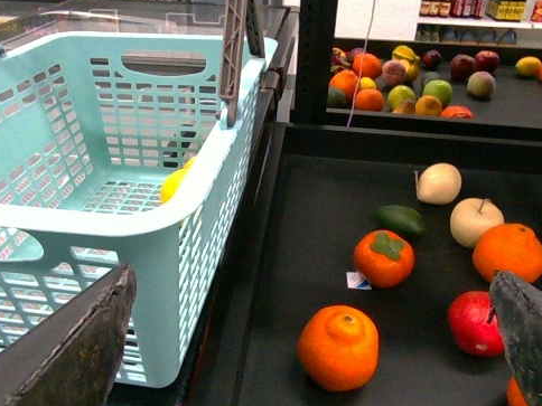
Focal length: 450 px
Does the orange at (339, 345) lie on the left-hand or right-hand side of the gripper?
Right
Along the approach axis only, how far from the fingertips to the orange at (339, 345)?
About 25.5 centimetres
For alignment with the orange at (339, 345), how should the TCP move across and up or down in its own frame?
6.4 centimetres to the right / 31.9 centimetres down
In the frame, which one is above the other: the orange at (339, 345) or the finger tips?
The finger tips
